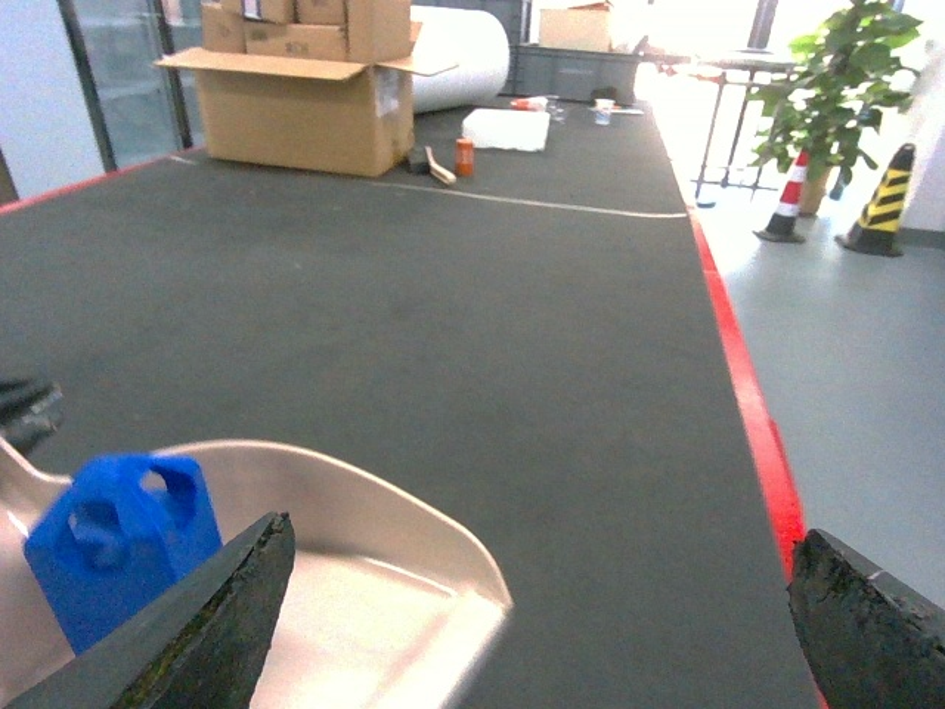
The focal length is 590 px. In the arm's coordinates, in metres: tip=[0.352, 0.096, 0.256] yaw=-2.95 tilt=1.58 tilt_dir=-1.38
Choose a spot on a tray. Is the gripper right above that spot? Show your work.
Tray: pixel (368, 576)
Spot straight below the gripper: below the image
Error right in the image ≈ -0.060 m
Error up in the image ≈ 0.111 m
Image right, in the arm's axes = (cos(yaw), sin(yaw)) = (cos(-2.95), sin(-2.95)) = (-0.982, -0.190)
Image up, in the arm's axes = (-sin(yaw), cos(yaw)) = (0.190, -0.982)
Move = error right · image right + error up · image up = -0.060 · (-0.982, -0.190) + 0.111 · (0.190, -0.982) = (0.080, -0.098) m
Target = tip + move = (0.352, 0.096) + (0.080, -0.098) = (0.432, -0.002) m
Length of the move = √(0.080² + (-0.098)²) = 0.127 m
Lined up (within 0.02 m)? 0.127 ≥ 0.02, so no
